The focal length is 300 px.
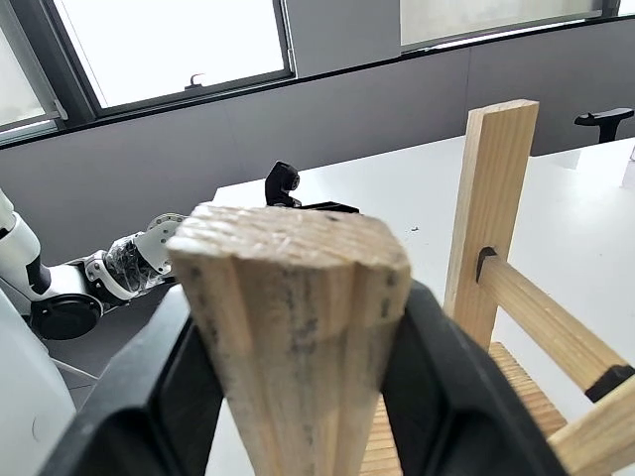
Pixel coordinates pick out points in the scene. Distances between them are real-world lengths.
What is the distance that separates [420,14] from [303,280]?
1.718 metres

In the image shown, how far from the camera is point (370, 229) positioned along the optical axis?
0.235ft

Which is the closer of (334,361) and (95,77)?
(334,361)

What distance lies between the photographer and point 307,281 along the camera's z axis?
0.062m

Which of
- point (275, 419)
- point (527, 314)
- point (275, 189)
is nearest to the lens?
point (275, 419)

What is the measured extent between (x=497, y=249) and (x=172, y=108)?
143.5cm

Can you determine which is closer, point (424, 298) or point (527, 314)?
point (424, 298)

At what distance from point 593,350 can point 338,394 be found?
0.142 meters

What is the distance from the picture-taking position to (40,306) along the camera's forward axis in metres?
0.367

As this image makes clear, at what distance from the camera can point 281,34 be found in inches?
49.57

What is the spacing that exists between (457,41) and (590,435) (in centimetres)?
170.3

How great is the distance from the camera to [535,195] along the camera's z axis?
1.780 ft

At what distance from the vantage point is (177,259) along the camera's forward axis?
61 mm

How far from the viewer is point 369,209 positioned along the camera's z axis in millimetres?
623

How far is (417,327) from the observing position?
0.064 meters

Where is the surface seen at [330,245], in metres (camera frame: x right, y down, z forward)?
(0.005, -0.002, 0.065)

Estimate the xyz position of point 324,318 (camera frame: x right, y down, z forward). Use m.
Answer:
(0.003, 0.014, 0.067)

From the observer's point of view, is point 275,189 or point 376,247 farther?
point 275,189

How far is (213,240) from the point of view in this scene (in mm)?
64

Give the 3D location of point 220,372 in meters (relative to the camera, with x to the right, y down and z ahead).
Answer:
(-0.022, 0.030, 0.076)

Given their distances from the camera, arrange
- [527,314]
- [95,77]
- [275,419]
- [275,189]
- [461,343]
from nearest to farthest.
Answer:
[461,343]
[275,419]
[527,314]
[275,189]
[95,77]

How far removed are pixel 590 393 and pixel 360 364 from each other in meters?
0.138

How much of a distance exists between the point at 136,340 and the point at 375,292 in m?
0.051
